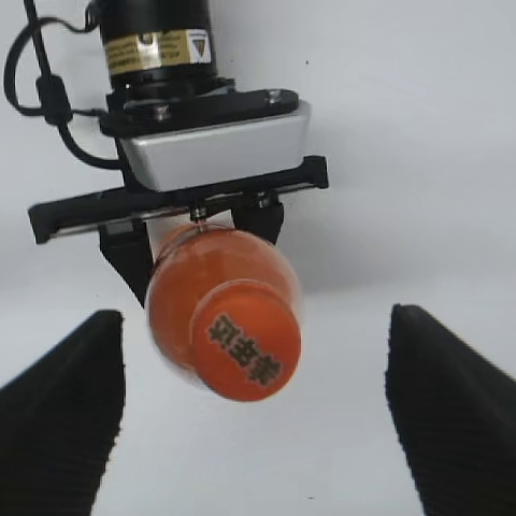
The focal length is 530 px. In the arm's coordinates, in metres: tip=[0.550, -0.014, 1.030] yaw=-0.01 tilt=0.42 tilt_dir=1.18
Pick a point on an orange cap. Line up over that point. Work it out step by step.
Orange cap: at (244, 342)
Where the gripper would land: (244, 328)
Error right in the picture ≈ 0.000 m
Error up in the picture ≈ -0.003 m
Picture right, in the arm's axes = (cos(yaw), sin(yaw)) = (cos(-0.01), sin(-0.01)) = (1.000, -0.010)
Picture up, in the arm's axes = (-sin(yaw), cos(yaw)) = (0.010, 1.000)
Move = error right × picture right + error up × picture up = 0.000 × (1.000, -0.010) + (-0.003) × (0.010, 1.000) = (0.000, -0.003) m
Goal = tip + move = (0.550, -0.014) + (0.000, -0.003) = (0.550, -0.017) m
Length of the move = √(0.000² + (-0.003)²) = 0.003 m
Lined up before the move (within 0.02 m)? 0.003 < 0.02, so yes
